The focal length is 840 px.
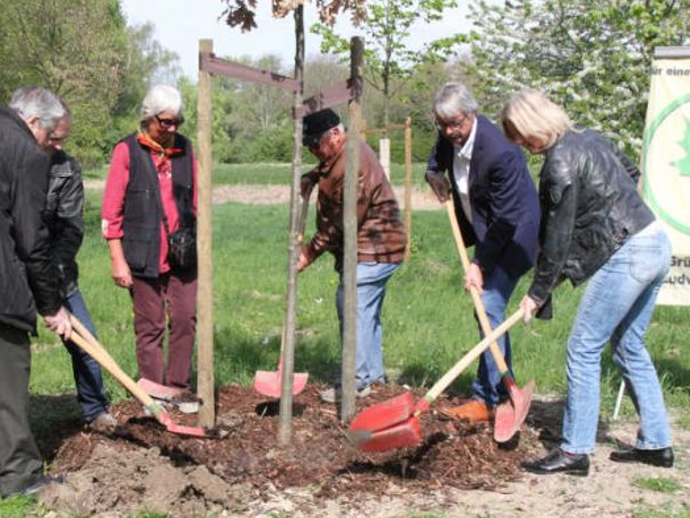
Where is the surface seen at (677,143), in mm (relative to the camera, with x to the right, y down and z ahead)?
(2348, -818, 6029)

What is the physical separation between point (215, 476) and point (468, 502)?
1.26 meters

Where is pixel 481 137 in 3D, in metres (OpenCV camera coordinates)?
(0.80, -0.71, 5.00)

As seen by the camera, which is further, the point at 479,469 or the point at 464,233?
the point at 464,233

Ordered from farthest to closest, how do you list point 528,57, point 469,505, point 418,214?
1. point 418,214
2. point 528,57
3. point 469,505

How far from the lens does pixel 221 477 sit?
4.28m

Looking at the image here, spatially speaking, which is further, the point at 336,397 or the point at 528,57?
the point at 528,57

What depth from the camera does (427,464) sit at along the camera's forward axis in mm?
4580

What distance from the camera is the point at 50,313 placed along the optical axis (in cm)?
410

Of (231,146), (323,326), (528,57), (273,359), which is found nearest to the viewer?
(273,359)

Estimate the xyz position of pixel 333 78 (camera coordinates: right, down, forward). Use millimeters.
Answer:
(-508, -8108, 38146)

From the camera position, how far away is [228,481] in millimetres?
4260

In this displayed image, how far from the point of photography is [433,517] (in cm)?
391

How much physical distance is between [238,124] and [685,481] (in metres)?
67.2

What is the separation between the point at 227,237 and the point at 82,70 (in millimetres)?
9678

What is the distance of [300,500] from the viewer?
4.15 metres

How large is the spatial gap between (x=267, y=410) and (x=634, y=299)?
2.35m

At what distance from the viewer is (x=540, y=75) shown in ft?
47.8

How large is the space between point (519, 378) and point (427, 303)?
9.05 feet

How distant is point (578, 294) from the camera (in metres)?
9.67

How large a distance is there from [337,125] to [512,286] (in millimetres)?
1472

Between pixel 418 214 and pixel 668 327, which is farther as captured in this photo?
pixel 418 214

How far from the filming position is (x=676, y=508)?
4.14 meters
